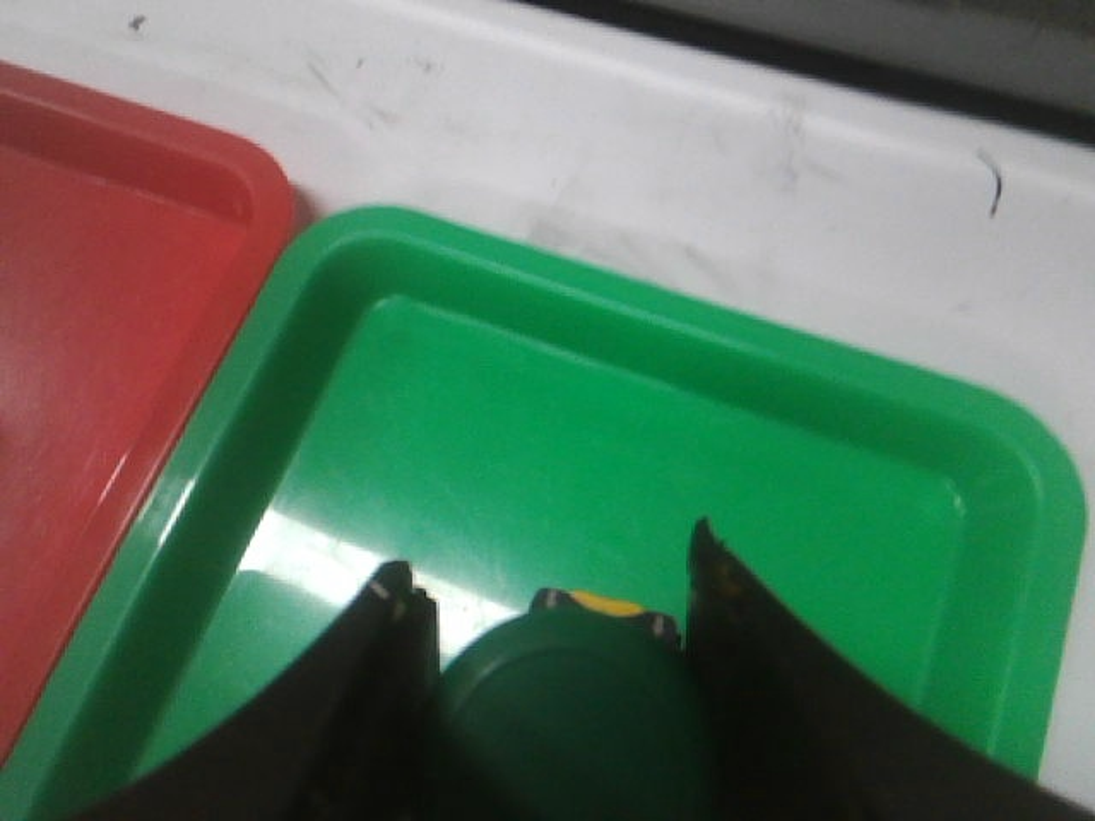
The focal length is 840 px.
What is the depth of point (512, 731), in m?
0.094
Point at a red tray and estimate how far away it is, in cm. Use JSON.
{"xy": [146, 221], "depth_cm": 32.2}
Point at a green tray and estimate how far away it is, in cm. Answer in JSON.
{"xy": [500, 414], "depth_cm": 29.0}
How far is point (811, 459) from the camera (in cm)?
27.8
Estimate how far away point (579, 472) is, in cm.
28.2
